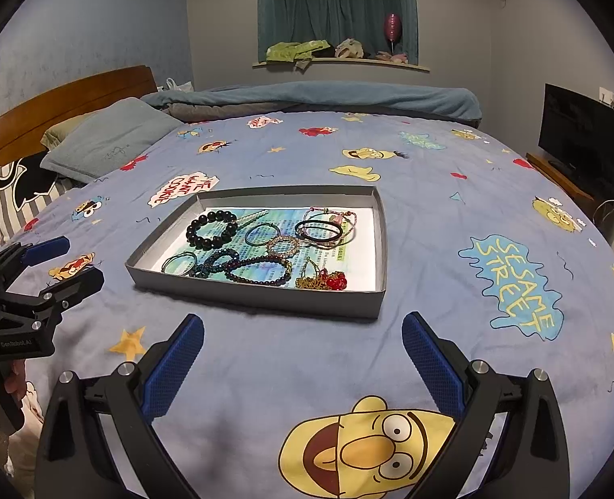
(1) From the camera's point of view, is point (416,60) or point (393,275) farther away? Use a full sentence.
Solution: Given point (393,275) and point (416,60), the farther one from the lens is point (416,60).
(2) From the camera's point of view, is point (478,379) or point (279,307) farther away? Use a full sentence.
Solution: Given point (279,307) and point (478,379), the farther one from the lens is point (279,307).
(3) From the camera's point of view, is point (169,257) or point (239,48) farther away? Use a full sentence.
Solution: Given point (239,48) and point (169,257), the farther one from the lens is point (239,48).
